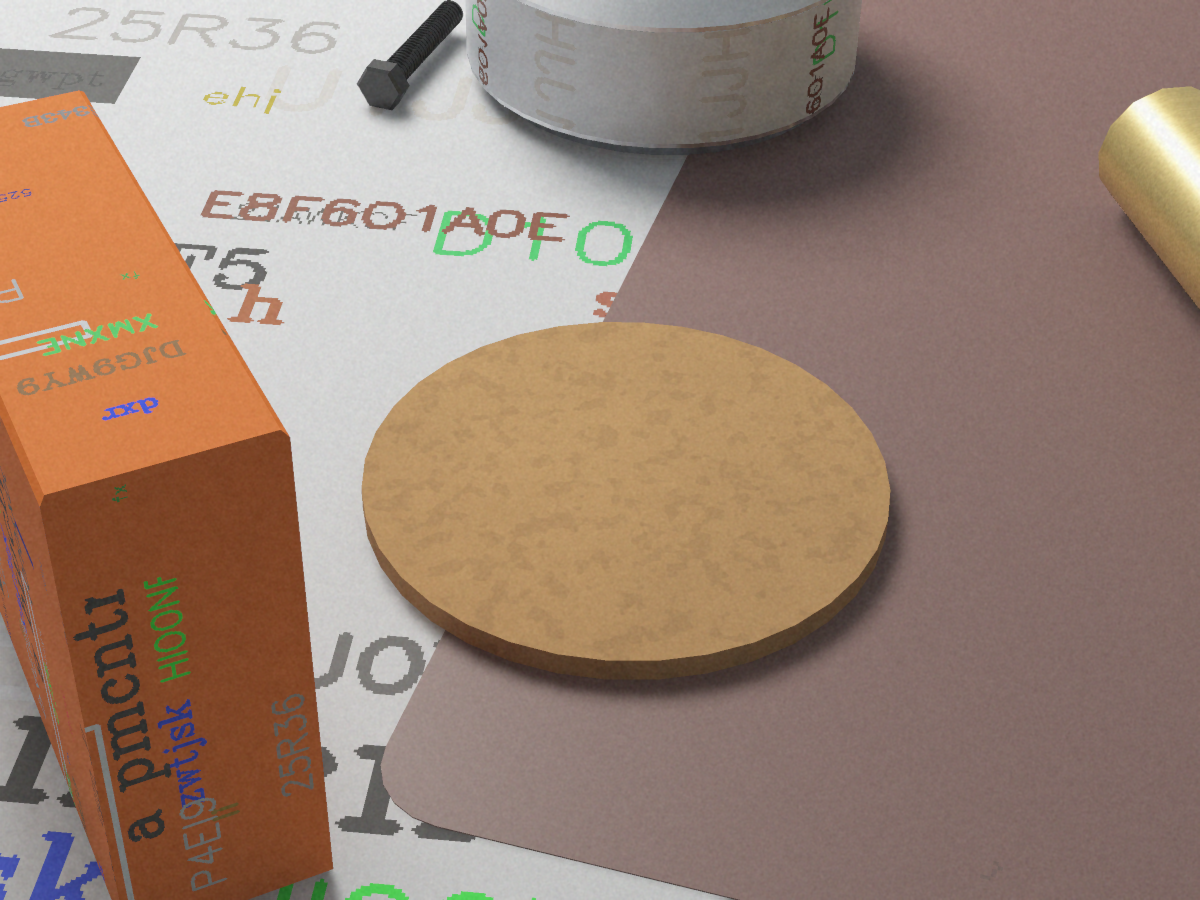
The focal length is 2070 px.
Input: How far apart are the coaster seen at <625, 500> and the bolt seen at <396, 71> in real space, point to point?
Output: 5.6 inches
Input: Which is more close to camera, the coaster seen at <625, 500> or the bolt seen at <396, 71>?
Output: the coaster
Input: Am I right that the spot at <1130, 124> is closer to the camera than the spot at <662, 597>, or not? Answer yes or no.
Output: no
